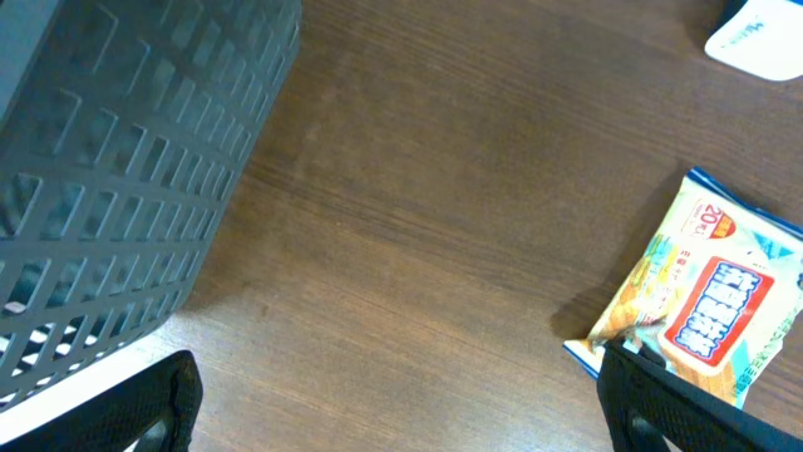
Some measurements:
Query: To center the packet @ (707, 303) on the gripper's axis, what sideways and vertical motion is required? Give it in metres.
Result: It's 0.273m right and 0.147m down.
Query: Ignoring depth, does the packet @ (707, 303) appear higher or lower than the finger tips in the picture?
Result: The packet @ (707, 303) is higher in the picture.
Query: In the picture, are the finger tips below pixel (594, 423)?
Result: No.
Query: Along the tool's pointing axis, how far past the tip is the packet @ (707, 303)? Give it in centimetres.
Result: 22.3cm more.
